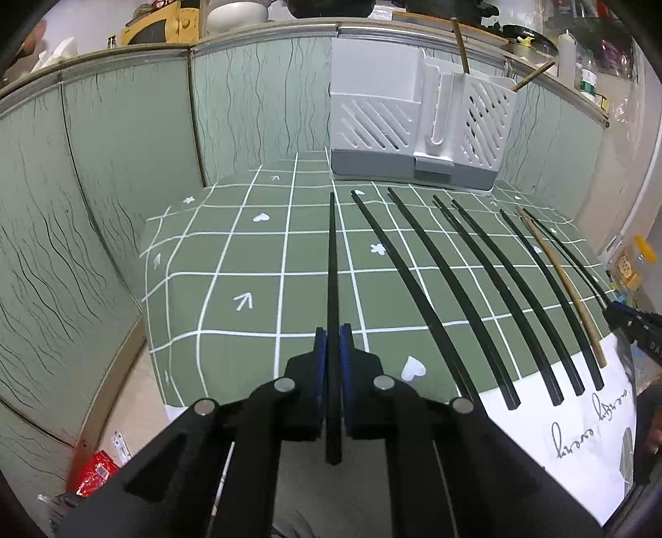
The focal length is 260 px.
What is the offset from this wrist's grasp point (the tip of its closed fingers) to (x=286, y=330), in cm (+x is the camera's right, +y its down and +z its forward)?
(-2.5, -0.3, 1.0)

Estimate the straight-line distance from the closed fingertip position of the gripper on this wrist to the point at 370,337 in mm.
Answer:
25

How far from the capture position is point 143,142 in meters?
0.453

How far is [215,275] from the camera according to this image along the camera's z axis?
170 mm

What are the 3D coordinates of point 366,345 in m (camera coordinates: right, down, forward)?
(0.020, 0.039, 0.136)

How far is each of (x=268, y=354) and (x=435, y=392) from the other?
0.091 m

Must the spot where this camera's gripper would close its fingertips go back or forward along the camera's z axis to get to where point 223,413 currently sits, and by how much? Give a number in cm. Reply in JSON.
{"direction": "back", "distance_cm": 6.3}

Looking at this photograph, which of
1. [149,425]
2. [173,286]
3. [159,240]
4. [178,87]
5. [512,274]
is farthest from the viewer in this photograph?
[178,87]

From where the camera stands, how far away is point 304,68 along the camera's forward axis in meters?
0.497

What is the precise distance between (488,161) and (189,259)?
367mm

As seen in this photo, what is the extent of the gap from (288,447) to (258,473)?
0.058 m

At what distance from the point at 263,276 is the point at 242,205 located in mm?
110

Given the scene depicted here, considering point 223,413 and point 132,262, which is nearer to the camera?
point 223,413

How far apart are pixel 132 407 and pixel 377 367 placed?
72.0 cm

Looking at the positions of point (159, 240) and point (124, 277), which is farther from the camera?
point (124, 277)

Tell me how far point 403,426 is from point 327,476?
0.185 ft

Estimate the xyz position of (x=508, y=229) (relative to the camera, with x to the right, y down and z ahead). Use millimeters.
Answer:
(207, -53, 241)

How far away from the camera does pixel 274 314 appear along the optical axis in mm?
149

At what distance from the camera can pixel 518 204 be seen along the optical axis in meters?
0.309

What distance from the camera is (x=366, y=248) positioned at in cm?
19.8

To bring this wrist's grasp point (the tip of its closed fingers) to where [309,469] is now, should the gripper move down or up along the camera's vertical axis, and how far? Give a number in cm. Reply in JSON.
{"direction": "down", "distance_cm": 4.9}

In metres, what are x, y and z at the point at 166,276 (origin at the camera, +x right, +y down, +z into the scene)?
(-0.128, 0.002, 0.170)

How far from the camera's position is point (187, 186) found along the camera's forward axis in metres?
0.694

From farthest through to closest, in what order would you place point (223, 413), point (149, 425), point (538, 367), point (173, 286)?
point (149, 425) > point (173, 286) > point (538, 367) > point (223, 413)

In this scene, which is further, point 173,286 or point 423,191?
point 423,191

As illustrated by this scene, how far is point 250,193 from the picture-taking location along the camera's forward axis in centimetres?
26.3

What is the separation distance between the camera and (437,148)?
27.2 centimetres
